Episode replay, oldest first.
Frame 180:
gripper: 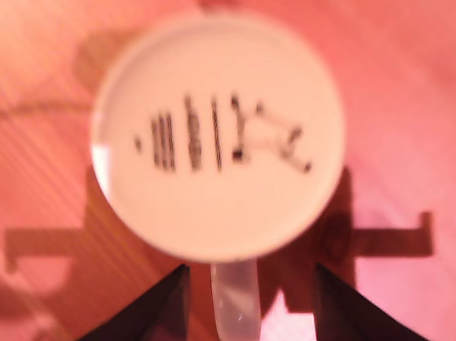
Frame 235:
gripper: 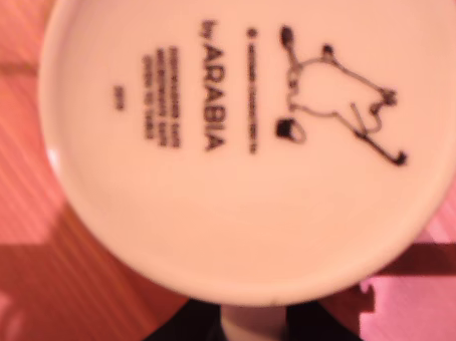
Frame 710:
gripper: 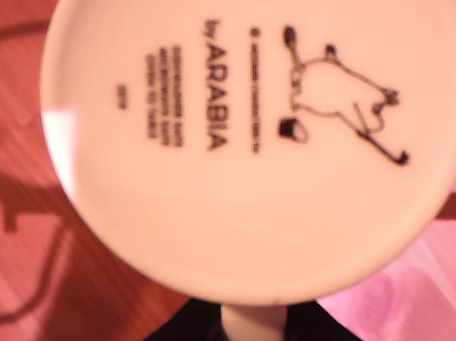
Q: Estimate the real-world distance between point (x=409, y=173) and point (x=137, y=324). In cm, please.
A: 14.9 cm
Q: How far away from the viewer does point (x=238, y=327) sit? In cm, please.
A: 9.3 cm
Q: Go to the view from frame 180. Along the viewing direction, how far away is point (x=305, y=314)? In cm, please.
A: 20.0 cm
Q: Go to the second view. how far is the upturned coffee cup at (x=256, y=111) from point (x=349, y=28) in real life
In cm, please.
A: 2.0 cm
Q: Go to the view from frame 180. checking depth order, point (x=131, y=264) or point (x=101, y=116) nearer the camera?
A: Point (x=101, y=116)
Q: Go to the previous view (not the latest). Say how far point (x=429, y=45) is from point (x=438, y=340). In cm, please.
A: 11.9 cm
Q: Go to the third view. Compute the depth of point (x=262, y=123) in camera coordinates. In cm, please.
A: 7.7 cm
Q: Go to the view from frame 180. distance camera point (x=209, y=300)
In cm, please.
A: 20.3 cm
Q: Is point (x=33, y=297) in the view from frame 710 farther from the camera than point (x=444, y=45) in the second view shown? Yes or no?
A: Yes
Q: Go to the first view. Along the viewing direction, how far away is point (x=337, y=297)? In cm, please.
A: 10.7 cm
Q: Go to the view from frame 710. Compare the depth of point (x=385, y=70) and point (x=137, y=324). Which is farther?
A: Point (x=137, y=324)
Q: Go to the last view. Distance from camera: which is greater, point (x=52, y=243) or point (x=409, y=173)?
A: Point (x=52, y=243)
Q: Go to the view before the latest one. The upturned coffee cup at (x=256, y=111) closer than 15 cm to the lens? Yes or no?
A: Yes
